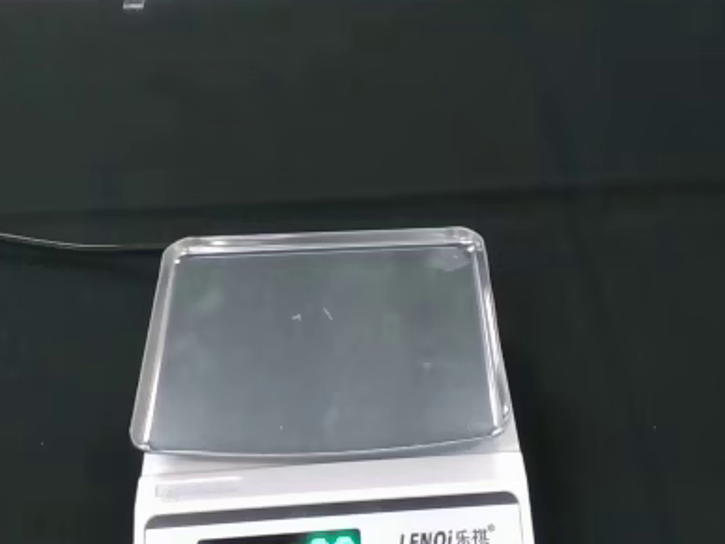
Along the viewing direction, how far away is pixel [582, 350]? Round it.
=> approximately 69 cm
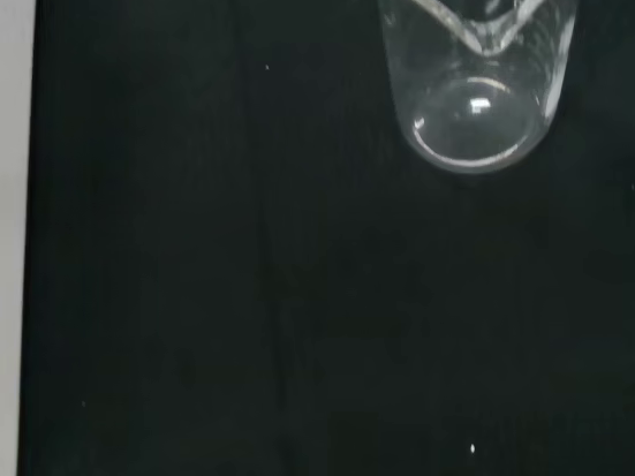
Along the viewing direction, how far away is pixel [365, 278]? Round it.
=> approximately 21 cm
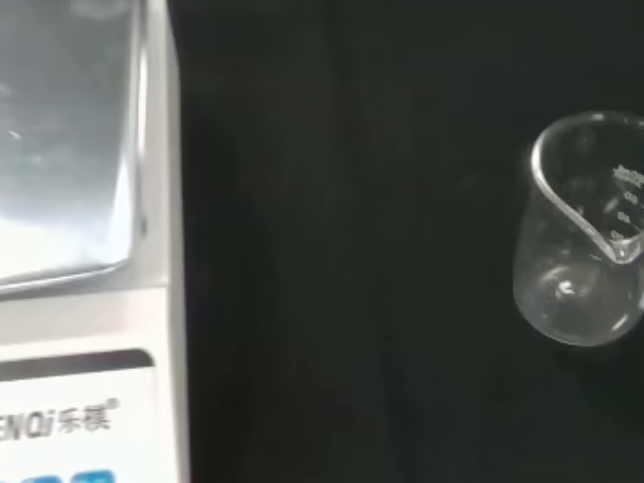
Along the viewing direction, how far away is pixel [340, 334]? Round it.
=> approximately 43 cm
